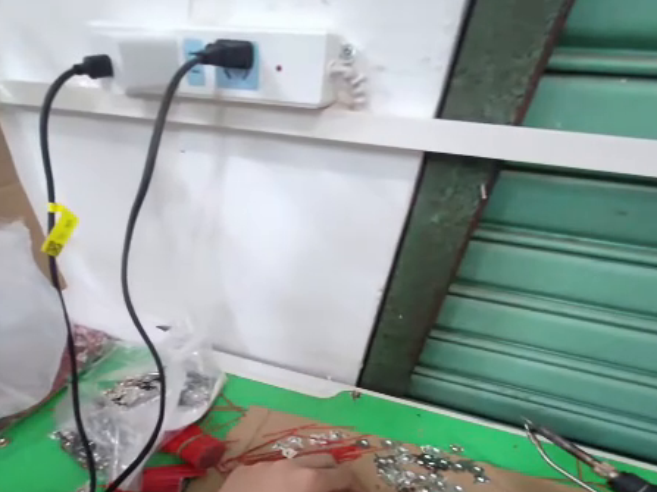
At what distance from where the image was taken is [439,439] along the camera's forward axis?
0.429 m

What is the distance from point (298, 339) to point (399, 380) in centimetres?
13.2

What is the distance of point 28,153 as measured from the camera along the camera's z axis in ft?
1.618

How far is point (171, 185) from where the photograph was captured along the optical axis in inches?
18.25

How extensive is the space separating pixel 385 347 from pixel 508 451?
183 mm

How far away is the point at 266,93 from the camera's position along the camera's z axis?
0.350 metres

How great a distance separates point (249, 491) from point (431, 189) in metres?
0.330

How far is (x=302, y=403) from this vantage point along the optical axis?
45.1cm

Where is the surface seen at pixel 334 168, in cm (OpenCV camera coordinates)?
(0.3, -7.5, 39.4)

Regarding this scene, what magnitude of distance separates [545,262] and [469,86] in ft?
0.621

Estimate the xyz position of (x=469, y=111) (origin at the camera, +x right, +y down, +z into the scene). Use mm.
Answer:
(90, -110, 353)

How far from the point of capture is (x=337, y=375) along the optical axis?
0.525m

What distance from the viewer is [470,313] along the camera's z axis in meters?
0.455

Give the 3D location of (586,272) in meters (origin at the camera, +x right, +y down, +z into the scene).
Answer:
(0.213, 0.034, 0.409)

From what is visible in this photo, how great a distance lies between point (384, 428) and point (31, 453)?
1.147ft

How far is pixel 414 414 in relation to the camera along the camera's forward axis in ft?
1.502

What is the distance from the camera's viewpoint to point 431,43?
13.21 inches
